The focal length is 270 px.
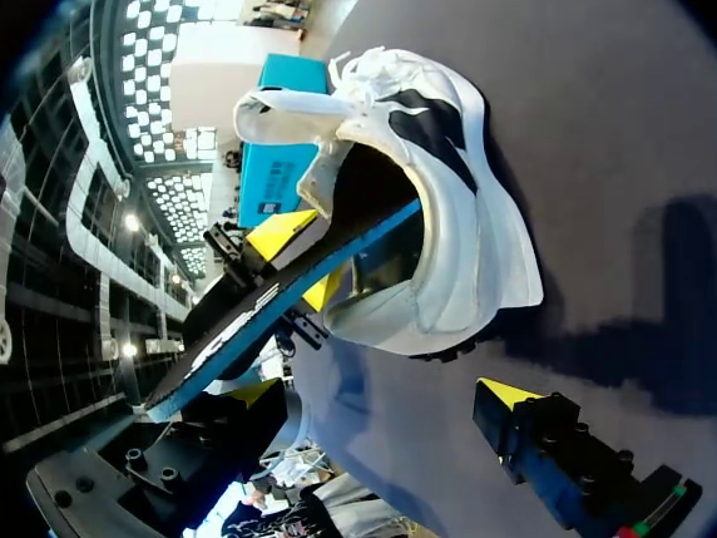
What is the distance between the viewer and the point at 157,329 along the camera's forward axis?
226.70 inches

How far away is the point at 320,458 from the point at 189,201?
6845mm

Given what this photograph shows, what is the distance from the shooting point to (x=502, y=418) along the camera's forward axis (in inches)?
2.83

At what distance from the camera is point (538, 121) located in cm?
12.7

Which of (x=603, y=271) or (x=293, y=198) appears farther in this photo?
(x=293, y=198)

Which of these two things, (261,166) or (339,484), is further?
(339,484)

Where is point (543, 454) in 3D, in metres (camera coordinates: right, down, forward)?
(0.046, 0.047, 0.042)

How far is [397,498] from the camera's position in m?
0.284

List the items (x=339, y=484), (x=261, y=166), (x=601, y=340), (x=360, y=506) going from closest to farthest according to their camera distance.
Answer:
(x=601, y=340), (x=261, y=166), (x=360, y=506), (x=339, y=484)

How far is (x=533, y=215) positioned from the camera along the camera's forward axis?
0.465 ft

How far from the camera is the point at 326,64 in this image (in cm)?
47.5

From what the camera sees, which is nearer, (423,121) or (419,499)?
(423,121)

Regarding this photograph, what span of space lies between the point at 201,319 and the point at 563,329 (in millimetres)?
263

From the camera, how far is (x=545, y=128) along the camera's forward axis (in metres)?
0.123

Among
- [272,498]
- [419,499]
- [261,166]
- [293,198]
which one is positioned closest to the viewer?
[419,499]

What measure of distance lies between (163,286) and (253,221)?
7745 mm

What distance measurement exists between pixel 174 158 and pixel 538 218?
7.536 metres

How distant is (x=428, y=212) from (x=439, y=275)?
0.029m

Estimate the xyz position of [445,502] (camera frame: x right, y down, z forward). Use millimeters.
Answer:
(93, 265, 200)

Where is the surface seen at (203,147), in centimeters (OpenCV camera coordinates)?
(-387.2, -304.5, 522.1)

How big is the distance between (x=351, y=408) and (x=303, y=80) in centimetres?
64.7

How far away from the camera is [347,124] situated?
131 mm

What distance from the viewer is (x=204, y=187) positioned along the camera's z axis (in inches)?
236.63
